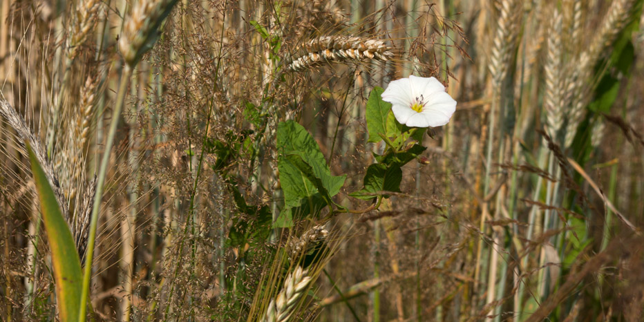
Find the true width of the broad green leaf at [302, 173]. 1.2 in
Measure how far the white bindweed flower at [419, 101] and the broad green leaf at [302, 173] are from each other. 2.5 in
Next: overall length of the white bindweed flower at [419, 101]. 1.4 in
For this image, determine the depth of the white bindweed flower at [419, 101]. 11.6 in
